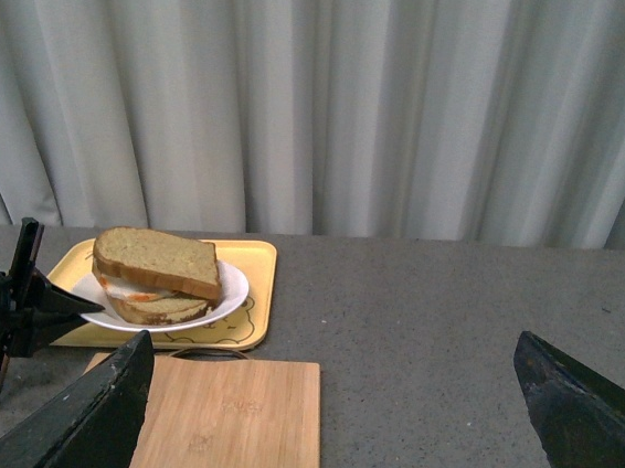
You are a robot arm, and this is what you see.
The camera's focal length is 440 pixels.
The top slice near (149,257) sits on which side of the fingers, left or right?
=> left
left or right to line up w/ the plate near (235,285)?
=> left
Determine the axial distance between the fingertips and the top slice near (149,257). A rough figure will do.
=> 0.35 m
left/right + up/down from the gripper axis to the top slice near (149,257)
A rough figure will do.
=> 0.17 m to the left and 0.20 m down
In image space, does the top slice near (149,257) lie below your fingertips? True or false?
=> false
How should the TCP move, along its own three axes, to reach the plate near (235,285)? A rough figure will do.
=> 0.07 m to the left, 0.24 m down and 0.36 m forward
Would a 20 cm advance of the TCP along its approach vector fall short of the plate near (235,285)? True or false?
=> true
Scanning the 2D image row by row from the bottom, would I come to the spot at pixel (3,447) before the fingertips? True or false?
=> true
